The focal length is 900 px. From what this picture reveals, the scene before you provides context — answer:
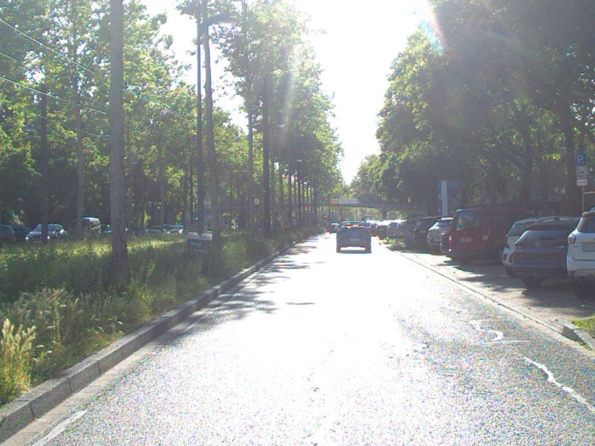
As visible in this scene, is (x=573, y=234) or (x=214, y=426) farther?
(x=573, y=234)

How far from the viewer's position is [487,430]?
6.77 m

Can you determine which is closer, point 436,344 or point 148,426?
point 148,426

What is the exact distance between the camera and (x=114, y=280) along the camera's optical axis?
14303mm

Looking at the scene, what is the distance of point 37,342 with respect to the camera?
29.0 feet

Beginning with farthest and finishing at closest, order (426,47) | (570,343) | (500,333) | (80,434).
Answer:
(426,47), (500,333), (570,343), (80,434)

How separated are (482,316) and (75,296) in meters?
6.50

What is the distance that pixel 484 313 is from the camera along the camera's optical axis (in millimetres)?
14876

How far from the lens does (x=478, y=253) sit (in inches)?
1145

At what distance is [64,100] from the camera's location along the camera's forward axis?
5578 cm

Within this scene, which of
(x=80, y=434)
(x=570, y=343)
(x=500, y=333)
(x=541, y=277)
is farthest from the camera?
(x=541, y=277)

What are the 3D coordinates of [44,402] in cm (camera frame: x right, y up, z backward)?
(-198, -134, -722)

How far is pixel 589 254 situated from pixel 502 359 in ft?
22.1

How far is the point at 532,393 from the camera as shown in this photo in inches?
319

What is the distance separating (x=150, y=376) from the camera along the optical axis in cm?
907

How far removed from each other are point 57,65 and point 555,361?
4499 cm

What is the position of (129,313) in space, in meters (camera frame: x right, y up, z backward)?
(-2.36, -1.21, -12.85)

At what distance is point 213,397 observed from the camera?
25.8 feet

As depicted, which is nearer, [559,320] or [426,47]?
[559,320]

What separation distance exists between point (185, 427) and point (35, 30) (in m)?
36.9

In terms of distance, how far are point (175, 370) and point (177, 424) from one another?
2.59m

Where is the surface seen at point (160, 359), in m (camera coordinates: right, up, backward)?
(-1.50, -1.43, -10.00)

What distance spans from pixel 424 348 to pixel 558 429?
4143 mm
